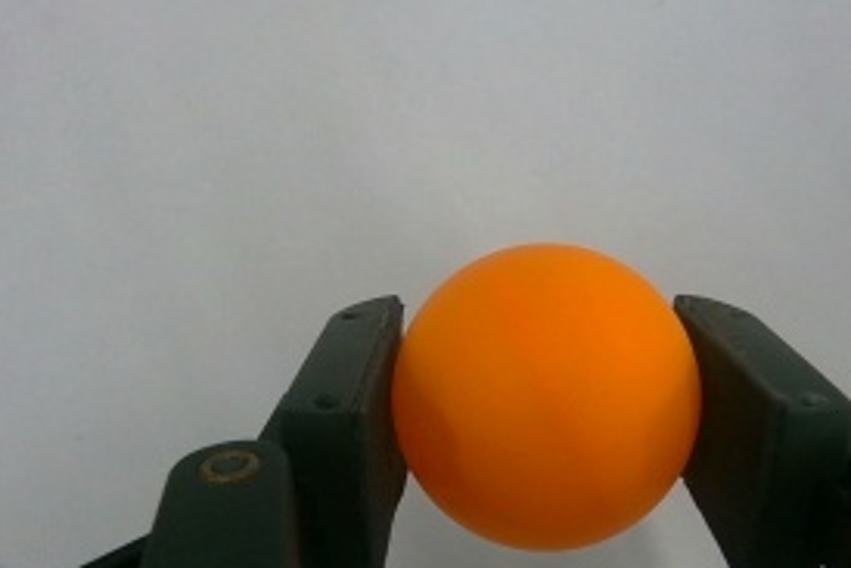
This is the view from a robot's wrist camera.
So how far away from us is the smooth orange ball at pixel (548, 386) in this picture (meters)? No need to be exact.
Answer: I'd estimate 0.09 meters.
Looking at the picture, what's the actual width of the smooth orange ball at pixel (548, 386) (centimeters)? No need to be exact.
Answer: My estimate is 4 centimeters.
